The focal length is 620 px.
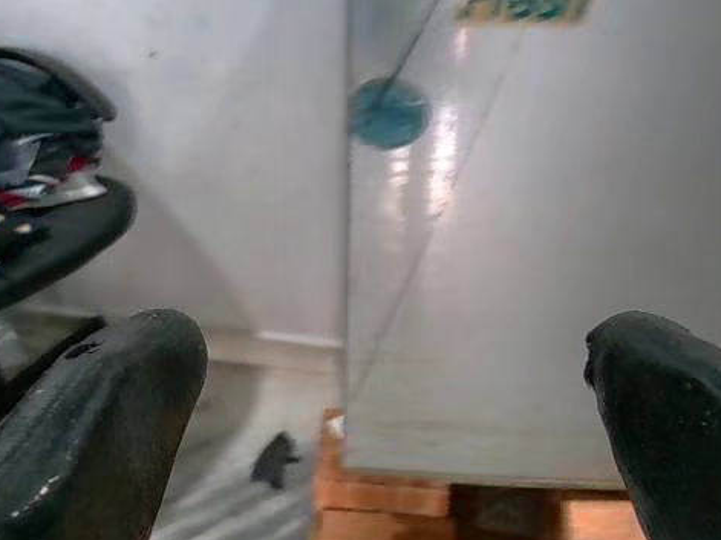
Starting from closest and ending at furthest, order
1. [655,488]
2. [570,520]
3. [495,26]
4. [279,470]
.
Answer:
[655,488], [495,26], [570,520], [279,470]

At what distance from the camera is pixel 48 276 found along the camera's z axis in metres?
0.886

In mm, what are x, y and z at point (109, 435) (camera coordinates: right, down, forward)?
(-28, 18, 67)

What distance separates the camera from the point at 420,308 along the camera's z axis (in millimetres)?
701

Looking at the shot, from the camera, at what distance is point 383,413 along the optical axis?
2.542 ft

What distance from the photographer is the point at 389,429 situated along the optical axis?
78.4cm

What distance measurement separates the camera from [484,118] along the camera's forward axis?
592mm

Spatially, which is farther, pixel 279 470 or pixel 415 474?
pixel 279 470

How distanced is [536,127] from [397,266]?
20.0cm

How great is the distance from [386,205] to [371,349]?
7.29 inches

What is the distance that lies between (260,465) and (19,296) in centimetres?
50.1

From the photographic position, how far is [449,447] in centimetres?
78.9

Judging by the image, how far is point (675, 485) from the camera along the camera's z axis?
0.077 metres

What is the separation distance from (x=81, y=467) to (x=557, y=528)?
2.891ft

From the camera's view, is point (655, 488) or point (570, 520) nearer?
point (655, 488)

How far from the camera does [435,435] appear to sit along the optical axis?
78.3cm

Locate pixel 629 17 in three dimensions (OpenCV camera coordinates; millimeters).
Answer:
(230, -215, 543)

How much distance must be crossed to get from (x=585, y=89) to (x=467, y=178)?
131 mm

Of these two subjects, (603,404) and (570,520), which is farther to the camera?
(570,520)

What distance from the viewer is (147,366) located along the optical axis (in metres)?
0.079

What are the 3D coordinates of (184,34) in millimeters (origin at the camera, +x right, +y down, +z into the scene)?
(-303, -404, 1078)

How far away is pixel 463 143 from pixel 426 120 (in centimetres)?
4.2

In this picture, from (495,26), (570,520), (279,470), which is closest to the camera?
(495,26)
